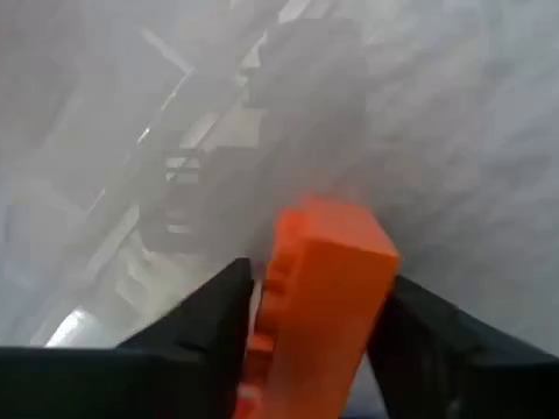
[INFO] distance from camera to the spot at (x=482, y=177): 10.0 cm
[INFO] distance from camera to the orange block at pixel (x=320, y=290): 7.7 cm
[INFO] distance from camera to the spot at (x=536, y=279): 10.7 cm
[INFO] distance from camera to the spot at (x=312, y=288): 7.6 cm
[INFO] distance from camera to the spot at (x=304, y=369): 8.2 cm
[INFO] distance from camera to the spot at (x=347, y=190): 10.3 cm
